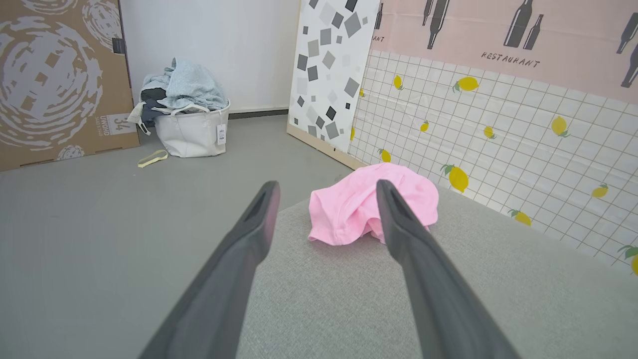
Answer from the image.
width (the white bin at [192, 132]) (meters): 0.36
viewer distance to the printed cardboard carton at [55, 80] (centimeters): 103
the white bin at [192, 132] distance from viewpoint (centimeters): 124
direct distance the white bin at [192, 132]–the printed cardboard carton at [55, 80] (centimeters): 61
